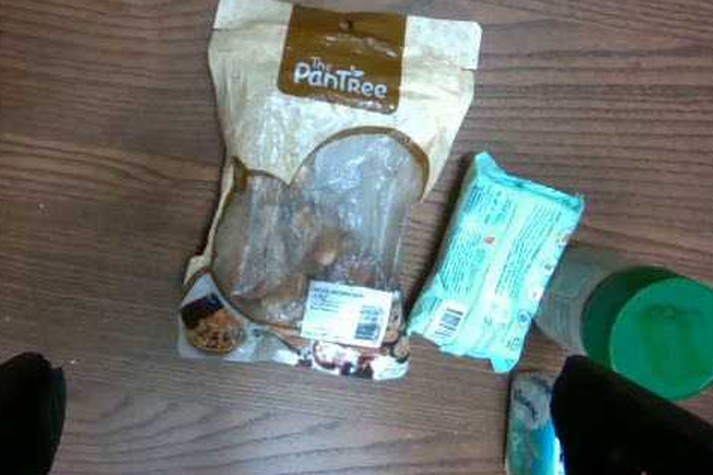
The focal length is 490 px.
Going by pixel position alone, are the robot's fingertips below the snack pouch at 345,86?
Yes
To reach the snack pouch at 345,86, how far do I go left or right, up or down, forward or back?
Right: 1 in / up: 1 in / forward: 8 in
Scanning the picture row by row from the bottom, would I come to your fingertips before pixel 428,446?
No
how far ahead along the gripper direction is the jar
5 in
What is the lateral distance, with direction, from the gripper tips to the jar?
Right: 7 in
